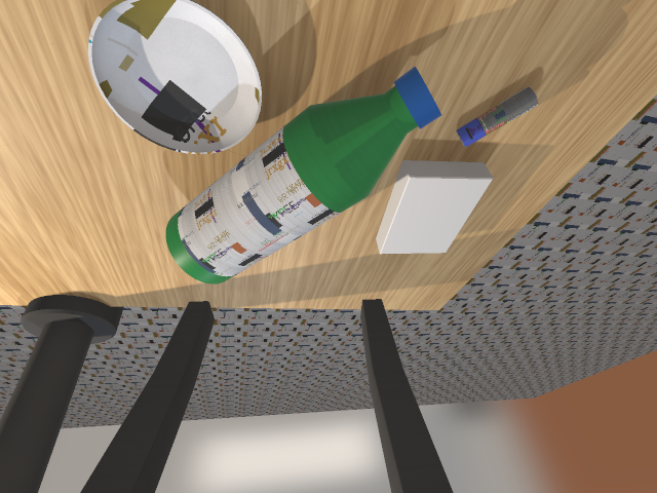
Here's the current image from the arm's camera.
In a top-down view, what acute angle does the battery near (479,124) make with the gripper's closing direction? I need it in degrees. 38
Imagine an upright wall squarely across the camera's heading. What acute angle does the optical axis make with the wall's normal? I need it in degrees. 38
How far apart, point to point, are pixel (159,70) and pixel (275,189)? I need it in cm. 9.3
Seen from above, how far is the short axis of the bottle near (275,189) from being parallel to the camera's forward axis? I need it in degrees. 37
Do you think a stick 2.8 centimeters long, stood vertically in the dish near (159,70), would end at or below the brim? No
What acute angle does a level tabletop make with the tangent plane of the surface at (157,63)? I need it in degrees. 0
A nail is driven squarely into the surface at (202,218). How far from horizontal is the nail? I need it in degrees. 27
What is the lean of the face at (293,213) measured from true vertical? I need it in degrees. 81
